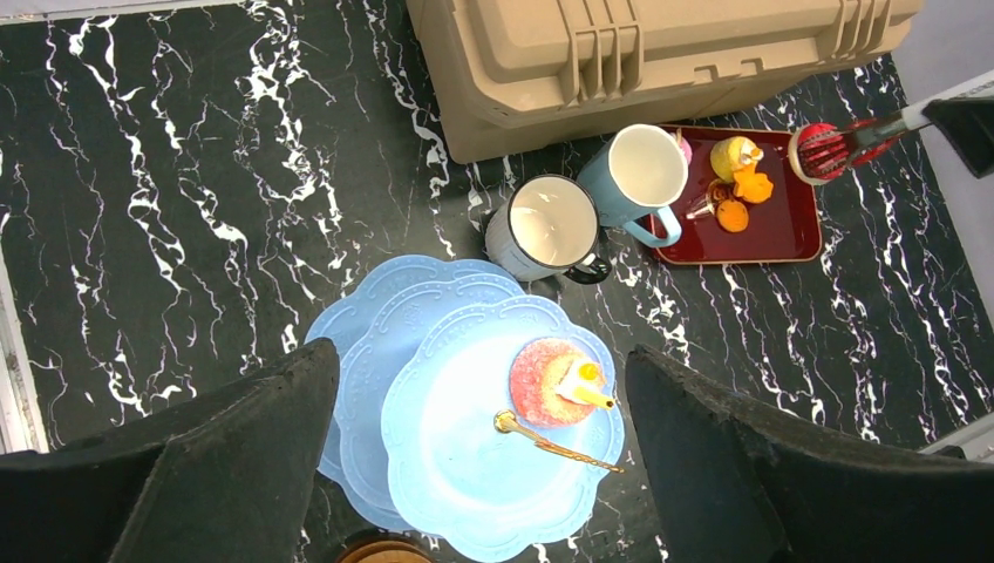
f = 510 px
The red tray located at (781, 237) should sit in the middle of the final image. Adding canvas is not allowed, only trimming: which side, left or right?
left
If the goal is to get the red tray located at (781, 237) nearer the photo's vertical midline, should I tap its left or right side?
right
